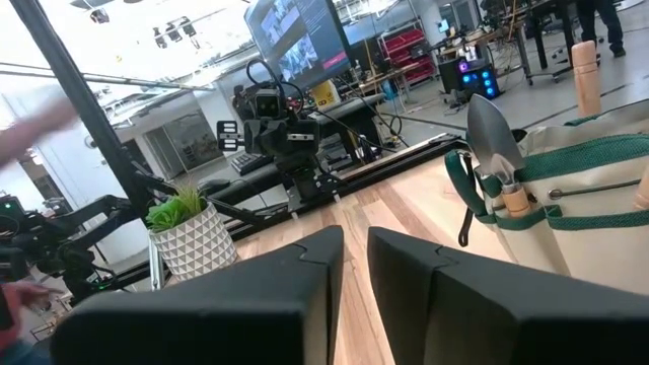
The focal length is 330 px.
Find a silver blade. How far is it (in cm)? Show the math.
Location: (490, 132)
Opposite edges: (472, 96), (509, 180)
Apparent size = √((509 − 472)² + (180 − 96)²) = 92 px
Actual size ≈ 7.4 cm
Depth = focal length × actual size / apparent size = 330 × 7.4 / 92 = 26.5 cm
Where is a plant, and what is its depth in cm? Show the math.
Location: (184, 207)
Opposite edges: (150, 225), (198, 193)
Apparent size = √((198 − 150)² + (225 − 193)²) = 58 px
Actual size ≈ 10.6 cm
Depth = focal length × actual size / apparent size = 330 × 10.6 / 58 = 60.3 cm
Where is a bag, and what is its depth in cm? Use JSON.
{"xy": [580, 238], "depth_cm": 25.1}
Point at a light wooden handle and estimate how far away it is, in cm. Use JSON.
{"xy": [517, 203], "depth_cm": 26.5}
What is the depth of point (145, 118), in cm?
468.2
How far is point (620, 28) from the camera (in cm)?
414.7
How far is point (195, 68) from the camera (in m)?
4.717
